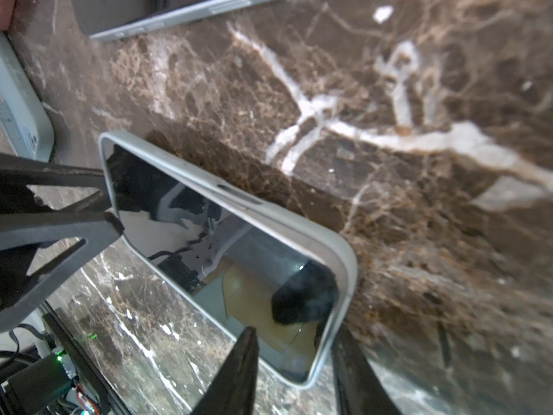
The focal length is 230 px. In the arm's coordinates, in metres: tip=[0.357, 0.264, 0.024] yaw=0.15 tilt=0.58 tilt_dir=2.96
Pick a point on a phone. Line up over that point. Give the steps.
Phone: pixel (178, 213)
Spot straight below the gripper: (297, 332)
Error right in the picture ~ -0.070 m
Error up in the picture ~ 0.037 m
Picture right, in the arm's axes = (cos(yaw), sin(yaw)) = (cos(0.15), sin(0.15)) = (0.989, 0.149)
Picture up, in the arm's axes = (-sin(yaw), cos(yaw)) = (-0.149, 0.989)
Move = error right * picture right + error up * picture up = -0.070 * (0.989, 0.149) + 0.037 * (-0.149, 0.989) = (-0.075, 0.026) m
Target = tip + move = (0.357, 0.264) + (-0.075, 0.026) = (0.282, 0.290) m
Distance to move = sqrt((-0.075)**2 + 0.026**2) = 0.079 m
Lined up already (within 0.02 m)? 0.079 >= 0.02, so no
